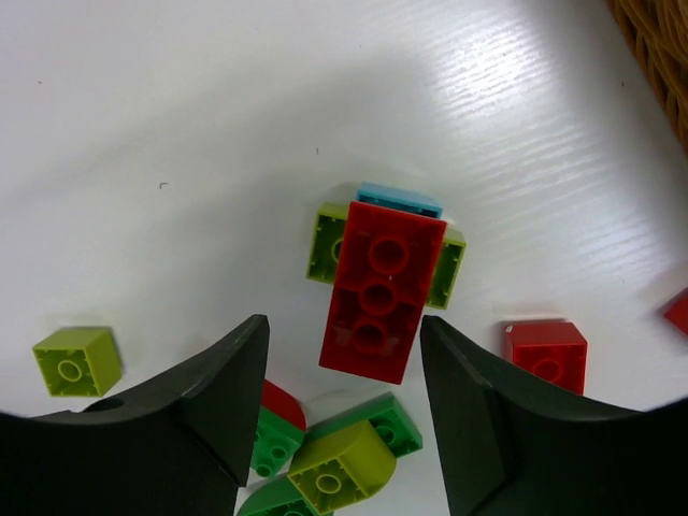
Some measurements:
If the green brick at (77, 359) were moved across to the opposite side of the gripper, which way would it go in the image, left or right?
right
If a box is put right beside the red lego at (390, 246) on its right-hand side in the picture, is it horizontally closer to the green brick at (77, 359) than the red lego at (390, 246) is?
no
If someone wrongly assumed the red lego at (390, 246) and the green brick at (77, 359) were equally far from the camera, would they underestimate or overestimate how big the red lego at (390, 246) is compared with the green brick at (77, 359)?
overestimate
